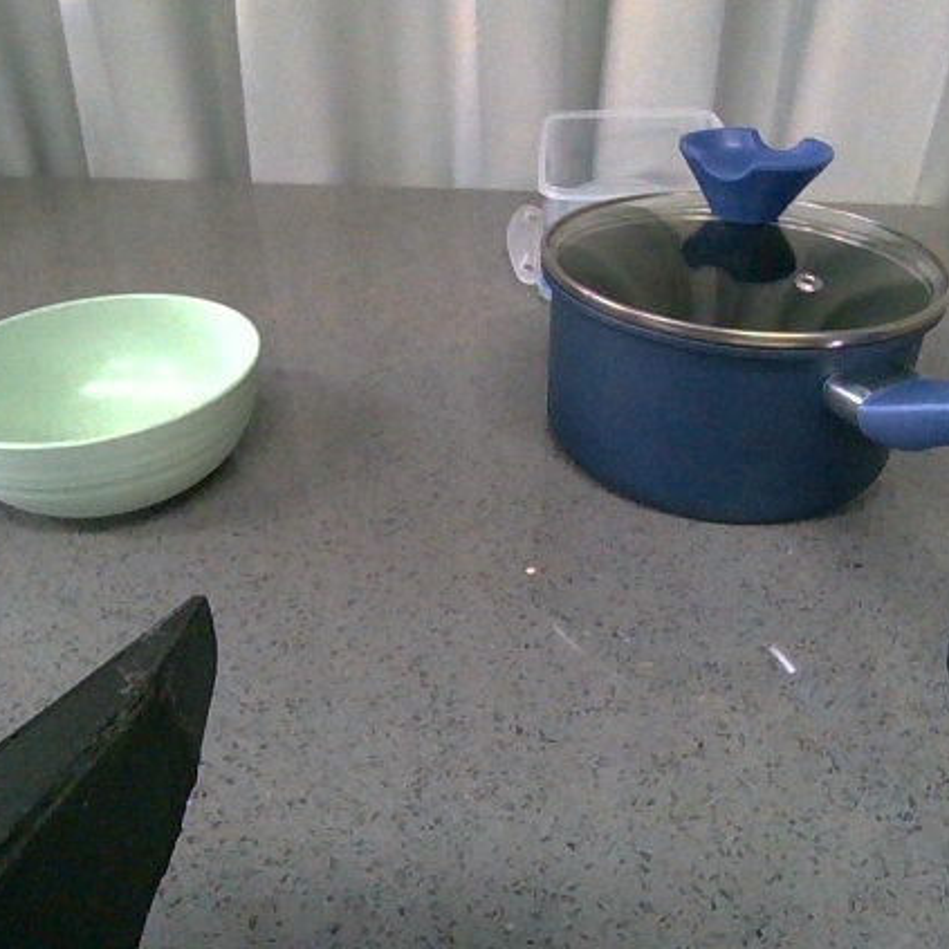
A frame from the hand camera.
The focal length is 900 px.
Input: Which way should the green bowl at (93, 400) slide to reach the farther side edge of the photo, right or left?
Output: right
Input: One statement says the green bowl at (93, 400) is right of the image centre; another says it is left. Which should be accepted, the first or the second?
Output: the second
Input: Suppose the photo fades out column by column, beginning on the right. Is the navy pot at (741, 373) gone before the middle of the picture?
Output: yes
